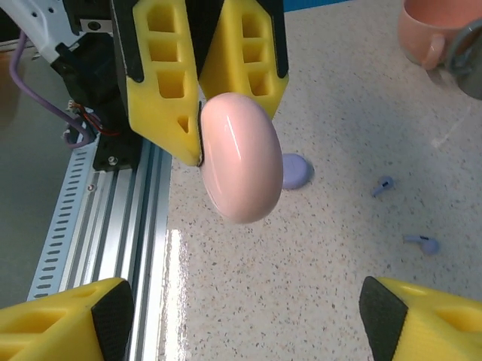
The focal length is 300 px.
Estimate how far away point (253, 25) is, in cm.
12.4
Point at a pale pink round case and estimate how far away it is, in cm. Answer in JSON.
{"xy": [242, 168], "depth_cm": 9.3}
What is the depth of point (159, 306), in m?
0.329
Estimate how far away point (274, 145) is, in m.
0.096
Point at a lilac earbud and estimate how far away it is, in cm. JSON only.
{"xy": [429, 244], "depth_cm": 30.9}
